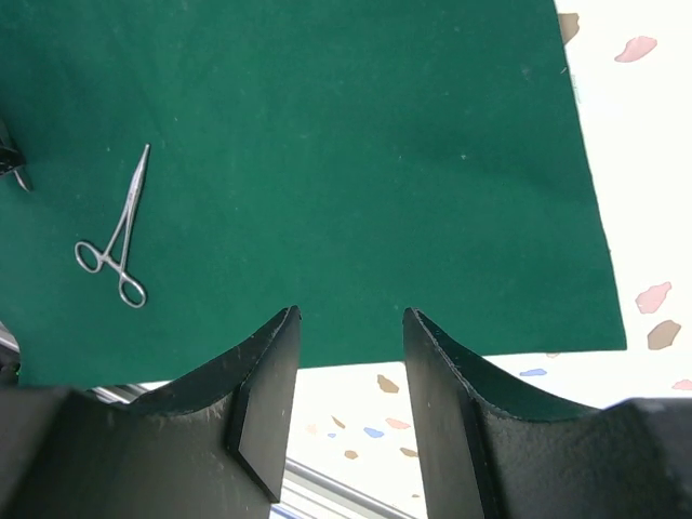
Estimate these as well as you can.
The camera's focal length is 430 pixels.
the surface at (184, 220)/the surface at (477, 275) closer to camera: The surface at (477, 275)
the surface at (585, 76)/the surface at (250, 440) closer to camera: The surface at (250, 440)
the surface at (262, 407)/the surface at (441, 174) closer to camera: The surface at (262, 407)
